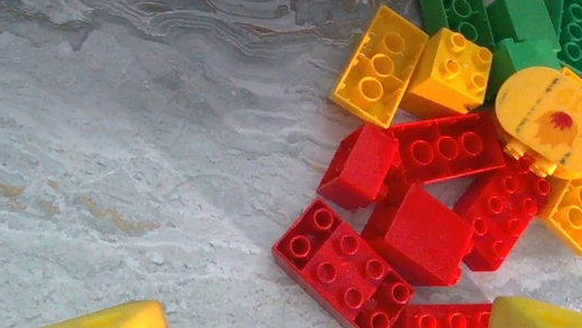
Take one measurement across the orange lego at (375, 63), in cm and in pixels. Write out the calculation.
Real size ≈ 3.1 cm
Endpoints: (355, 52), (407, 82)
Apparent size = √((407 - 355)² + (82 - 52)²) = 60 px
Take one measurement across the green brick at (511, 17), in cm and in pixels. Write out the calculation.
Real size ≈ 3.8 cm
Endpoints: (488, 14), (551, 23)
Apparent size = √((551 - 488)² + (23 - 14)²) = 64 px
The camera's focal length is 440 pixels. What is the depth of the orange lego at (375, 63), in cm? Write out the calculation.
Distance = focal length · real size / apparent size = 440 · 3.1 / 60 = 22.7 cm
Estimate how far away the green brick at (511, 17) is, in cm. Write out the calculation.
Distance = focal length · real size / apparent size = 440 · 3.8 / 64 = 26.1 cm
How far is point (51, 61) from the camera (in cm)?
19.3
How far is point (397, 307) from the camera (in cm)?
19.6
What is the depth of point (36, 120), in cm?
18.5
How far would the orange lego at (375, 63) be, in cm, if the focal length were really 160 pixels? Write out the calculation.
Distance = focal length · real size / apparent size = 160 · 3.1 / 60 = 8.3 cm
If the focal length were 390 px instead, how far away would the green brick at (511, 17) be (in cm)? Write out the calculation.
Distance = focal length · real size / apparent size = 390 · 3.8 / 64 = 23.2 cm
